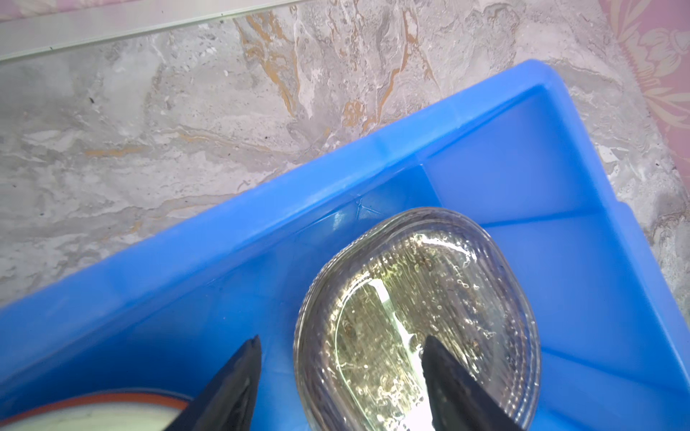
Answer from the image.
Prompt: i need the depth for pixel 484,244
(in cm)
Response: 15.5 cm or so.

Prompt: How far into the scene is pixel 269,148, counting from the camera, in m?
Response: It's 0.165 m away.

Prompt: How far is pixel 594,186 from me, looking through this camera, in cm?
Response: Approximately 11.4 cm.

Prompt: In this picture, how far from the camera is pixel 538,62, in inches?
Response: Roughly 4.4 in.

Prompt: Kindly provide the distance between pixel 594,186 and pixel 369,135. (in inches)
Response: My estimate is 4.6 in.

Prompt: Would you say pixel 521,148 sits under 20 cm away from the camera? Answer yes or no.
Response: yes

